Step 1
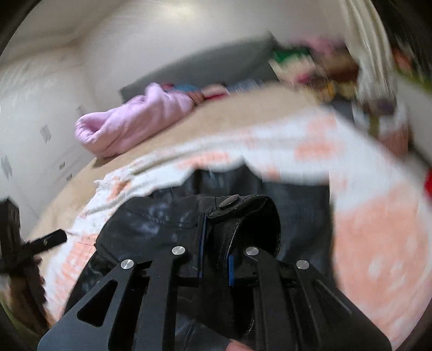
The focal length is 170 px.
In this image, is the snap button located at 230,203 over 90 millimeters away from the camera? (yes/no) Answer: Yes
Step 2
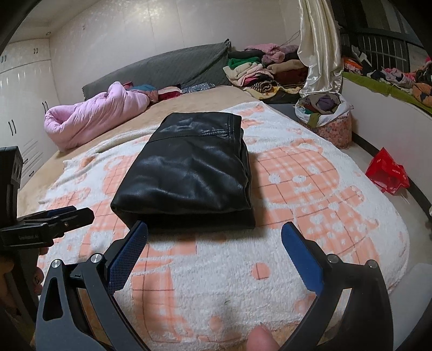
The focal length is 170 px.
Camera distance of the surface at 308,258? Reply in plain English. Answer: Around 69 millimeters.
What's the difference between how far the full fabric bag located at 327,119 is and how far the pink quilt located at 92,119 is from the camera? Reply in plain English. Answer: 185 millimeters behind.
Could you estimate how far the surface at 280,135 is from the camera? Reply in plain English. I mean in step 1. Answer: About 481 millimeters from the camera.
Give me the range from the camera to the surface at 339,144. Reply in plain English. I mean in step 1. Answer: The camera is 343 millimeters from the surface at 339,144.
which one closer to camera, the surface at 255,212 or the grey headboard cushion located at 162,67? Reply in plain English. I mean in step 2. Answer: The surface at 255,212.
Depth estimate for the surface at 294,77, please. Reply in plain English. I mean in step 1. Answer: Close to 1112 millimeters.
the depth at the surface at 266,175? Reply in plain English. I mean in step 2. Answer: Looks like 302 millimeters.
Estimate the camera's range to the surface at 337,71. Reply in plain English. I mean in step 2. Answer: Looks like 1030 millimeters.
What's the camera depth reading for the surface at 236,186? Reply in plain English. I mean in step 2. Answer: It's 207 millimeters away.
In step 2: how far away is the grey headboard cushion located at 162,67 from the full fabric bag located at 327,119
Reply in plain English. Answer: Approximately 1881 millimeters.
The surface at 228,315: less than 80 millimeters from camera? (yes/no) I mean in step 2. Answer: No
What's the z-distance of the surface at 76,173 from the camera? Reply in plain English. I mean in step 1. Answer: Somewhere near 1779 millimeters.
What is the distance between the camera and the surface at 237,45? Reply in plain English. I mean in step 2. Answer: 1656 millimeters, roughly.
